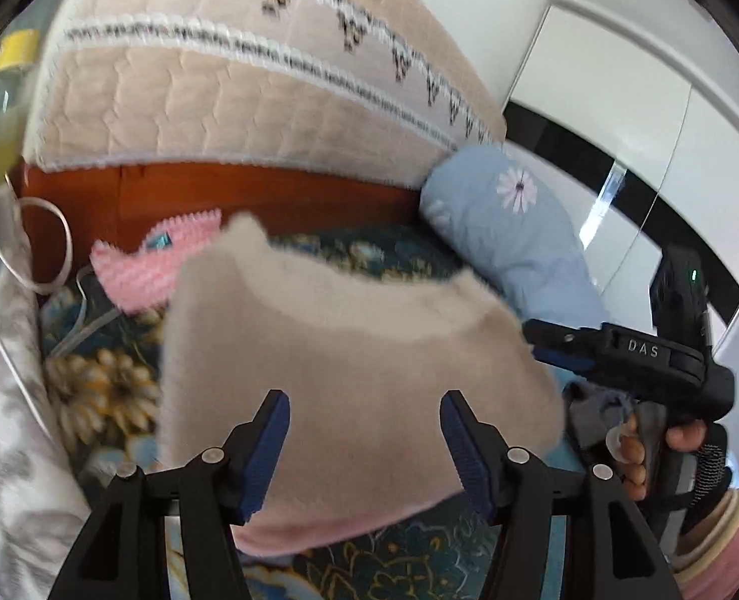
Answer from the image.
What's the distance between the point at 473,568 and the point at 269,414? In m, please. Approx. 0.223 meters
How far are the point at 314,155 and the point at 502,190 from each other? In m, please. Approx. 0.526 meters
Which one is more in the foreground, the point at 473,568 or the point at 314,155? The point at 473,568
Depth reading at the point at 208,483? In m, please. Approx. 0.058 meters
How much distance separates the camera from the point at 148,396? In m, please. Approx. 0.188 meters
Check whether the point at 502,190 lies at a greater depth than the point at 269,414. Yep
Tell me how far into the scene the point at 489,220 sits, measured from the camera. In m, please. Approx. 0.731 meters
